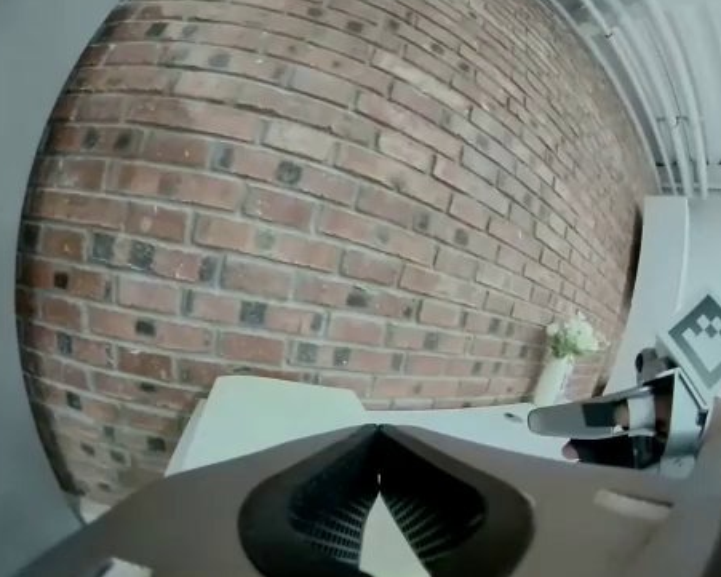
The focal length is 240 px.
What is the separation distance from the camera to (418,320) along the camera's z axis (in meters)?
0.485

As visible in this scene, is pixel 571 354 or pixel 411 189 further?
pixel 571 354

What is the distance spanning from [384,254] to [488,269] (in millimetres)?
274

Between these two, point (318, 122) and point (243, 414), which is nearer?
point (243, 414)

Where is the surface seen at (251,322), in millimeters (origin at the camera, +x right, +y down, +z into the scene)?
(-181, 53, 384)

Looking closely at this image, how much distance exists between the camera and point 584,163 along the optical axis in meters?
0.634

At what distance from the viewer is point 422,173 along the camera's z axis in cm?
44.5

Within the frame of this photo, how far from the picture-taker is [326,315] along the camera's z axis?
1.391ft

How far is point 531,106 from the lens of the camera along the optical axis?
1.699 feet

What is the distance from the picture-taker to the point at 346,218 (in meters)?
0.413

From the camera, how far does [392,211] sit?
0.437 metres

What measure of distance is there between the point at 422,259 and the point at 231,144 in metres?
0.395

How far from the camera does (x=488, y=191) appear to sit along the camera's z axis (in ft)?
1.642

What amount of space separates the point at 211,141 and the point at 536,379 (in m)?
1.074

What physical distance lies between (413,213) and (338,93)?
0.857 ft

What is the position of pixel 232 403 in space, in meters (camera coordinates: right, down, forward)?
(-0.194, 0.168, 0.318)

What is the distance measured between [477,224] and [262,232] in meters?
0.438

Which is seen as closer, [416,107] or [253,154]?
[253,154]

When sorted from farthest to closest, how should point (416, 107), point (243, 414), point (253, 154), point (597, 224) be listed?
point (597, 224) > point (416, 107) > point (253, 154) > point (243, 414)

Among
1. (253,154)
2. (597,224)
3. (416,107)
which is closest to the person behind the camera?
(253,154)

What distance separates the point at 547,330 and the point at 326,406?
696 mm

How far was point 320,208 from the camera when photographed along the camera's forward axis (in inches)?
15.66

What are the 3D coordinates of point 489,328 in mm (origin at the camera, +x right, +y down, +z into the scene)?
(331, 99, 559)
